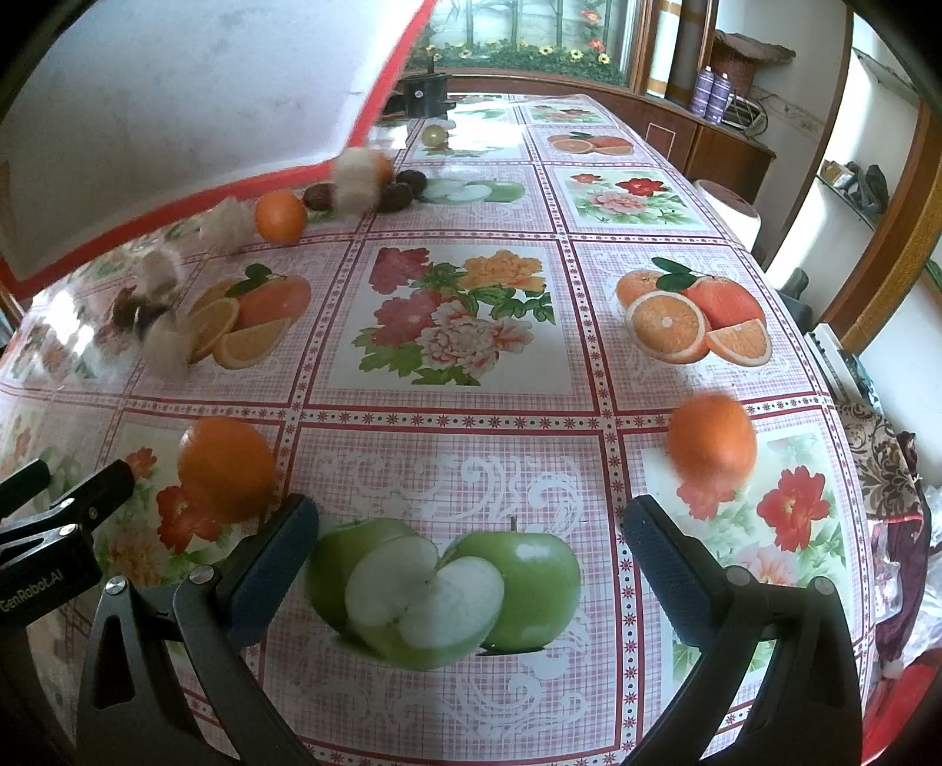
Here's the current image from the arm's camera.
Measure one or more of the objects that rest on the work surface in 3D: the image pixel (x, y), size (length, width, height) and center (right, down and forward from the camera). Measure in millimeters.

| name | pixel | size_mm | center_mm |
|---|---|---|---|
| orange fruit | [226, 466] | [33, 31, 28] | [-81, 31, 100] |
| orange fruit | [711, 439] | [33, 30, 23] | [85, 22, 106] |

